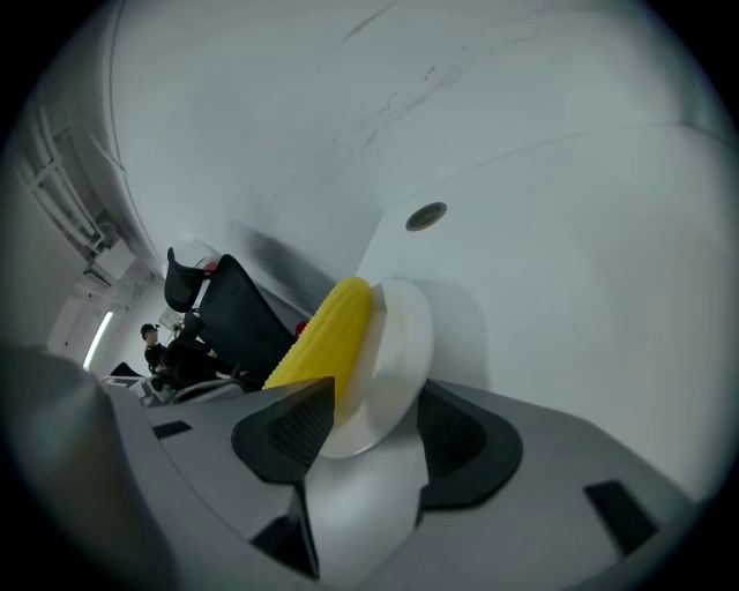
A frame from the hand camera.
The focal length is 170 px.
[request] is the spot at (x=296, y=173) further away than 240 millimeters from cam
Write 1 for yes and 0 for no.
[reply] 1
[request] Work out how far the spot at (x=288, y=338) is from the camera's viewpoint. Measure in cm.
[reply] Estimated at 67.0 centimeters.
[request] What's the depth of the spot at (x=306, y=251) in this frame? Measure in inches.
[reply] About 23.5 inches.
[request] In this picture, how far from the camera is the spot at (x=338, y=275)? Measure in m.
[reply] The depth is 0.660 meters.
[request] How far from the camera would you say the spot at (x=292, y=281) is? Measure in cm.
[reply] Estimated at 81.1 centimeters.
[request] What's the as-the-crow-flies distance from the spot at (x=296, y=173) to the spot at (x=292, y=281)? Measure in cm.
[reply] I'd say 54.2 centimeters.
